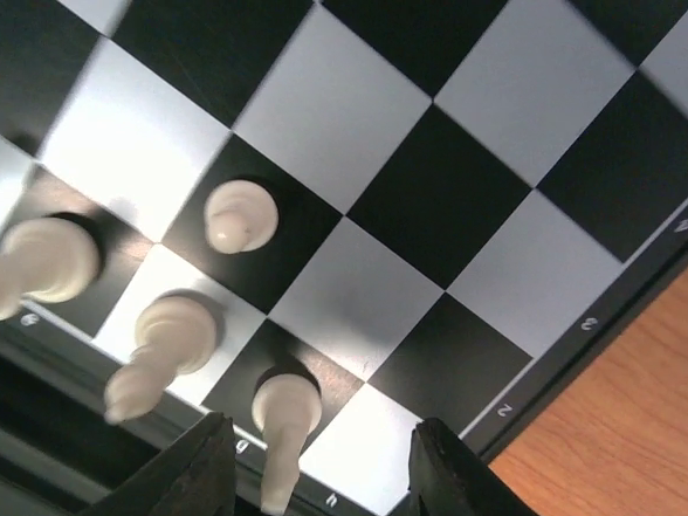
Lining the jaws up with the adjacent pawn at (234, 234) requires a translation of 1.7 cm to the left and 4.3 cm up.
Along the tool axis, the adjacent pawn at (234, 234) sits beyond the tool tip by 0.8 cm.
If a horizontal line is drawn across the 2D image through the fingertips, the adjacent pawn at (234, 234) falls above it.
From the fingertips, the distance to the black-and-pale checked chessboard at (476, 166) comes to 6.9 cm.
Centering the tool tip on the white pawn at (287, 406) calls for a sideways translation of 1.0 cm to the left.
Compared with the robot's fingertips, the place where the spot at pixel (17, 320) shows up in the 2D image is higher.
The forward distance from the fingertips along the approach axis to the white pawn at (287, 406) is 1.4 cm.
